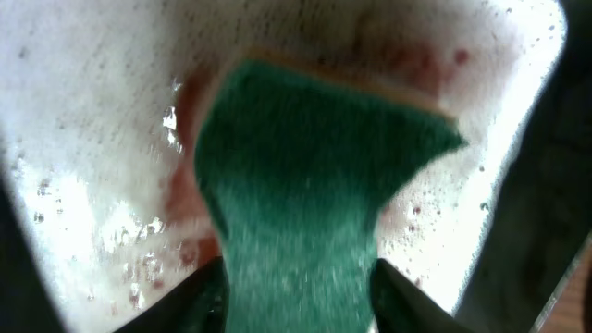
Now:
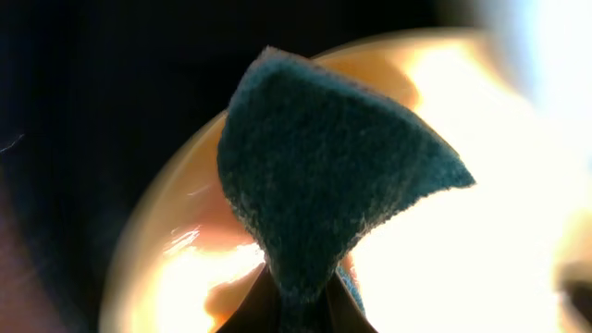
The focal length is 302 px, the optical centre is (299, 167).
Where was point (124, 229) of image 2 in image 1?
out of view
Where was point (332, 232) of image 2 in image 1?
moved
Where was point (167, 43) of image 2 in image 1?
out of view
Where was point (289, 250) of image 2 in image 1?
moved
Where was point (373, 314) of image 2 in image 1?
out of view
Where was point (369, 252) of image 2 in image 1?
out of view
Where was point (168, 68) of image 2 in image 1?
out of view
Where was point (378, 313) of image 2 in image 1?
out of view
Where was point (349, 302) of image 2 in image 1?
on the gripper
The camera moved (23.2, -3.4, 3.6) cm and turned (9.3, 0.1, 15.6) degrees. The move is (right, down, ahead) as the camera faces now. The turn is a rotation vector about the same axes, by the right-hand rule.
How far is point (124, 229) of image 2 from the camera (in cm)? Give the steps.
Same point in image 1: out of view, so can't triangulate
Depth ≈ 10.3 cm
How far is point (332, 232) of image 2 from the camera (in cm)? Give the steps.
Same point in image 1: it moved, so can't triangulate
Depth ≈ 7.4 cm
